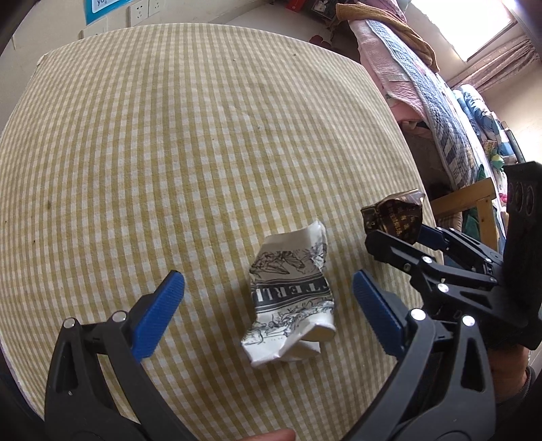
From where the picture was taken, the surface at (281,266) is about 0.112 metres away.
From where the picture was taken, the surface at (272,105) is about 0.176 metres away.
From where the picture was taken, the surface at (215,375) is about 0.101 metres away.
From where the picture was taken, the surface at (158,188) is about 0.122 metres away.
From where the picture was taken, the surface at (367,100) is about 0.250 metres away.
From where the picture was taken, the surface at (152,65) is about 0.143 metres away.
